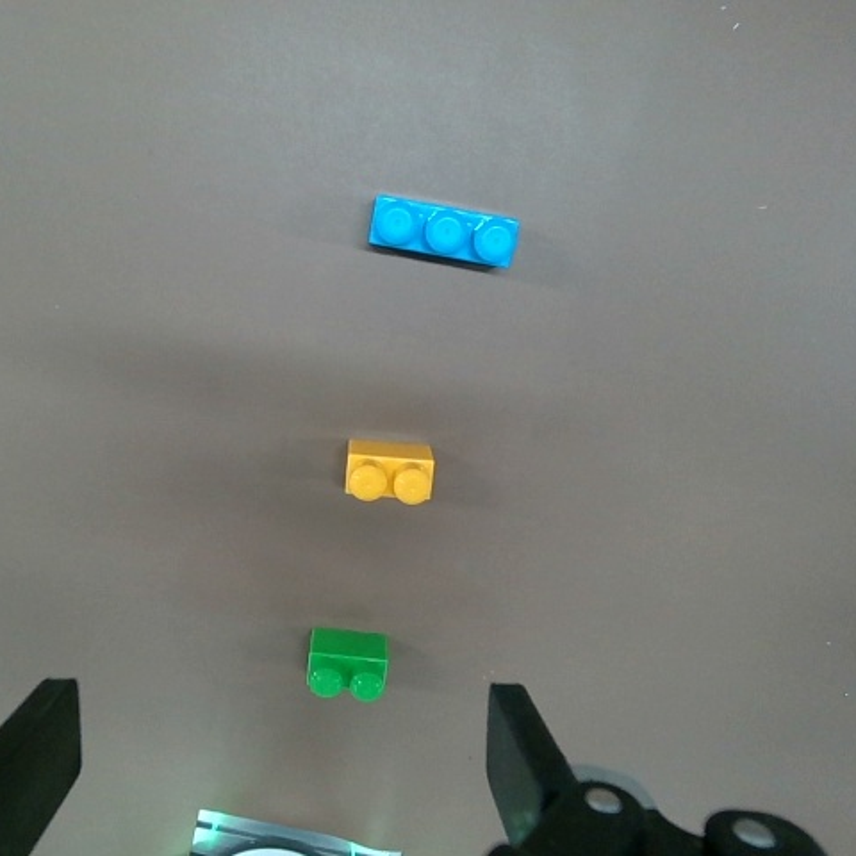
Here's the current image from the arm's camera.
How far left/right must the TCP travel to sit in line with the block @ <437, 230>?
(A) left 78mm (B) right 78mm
(B)
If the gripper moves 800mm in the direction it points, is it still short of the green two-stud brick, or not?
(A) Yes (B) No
(B)
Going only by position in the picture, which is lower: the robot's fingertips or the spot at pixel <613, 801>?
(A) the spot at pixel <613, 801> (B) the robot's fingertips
(A)
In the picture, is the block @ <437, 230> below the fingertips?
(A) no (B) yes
(A)
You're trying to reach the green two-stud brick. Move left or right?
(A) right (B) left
(A)
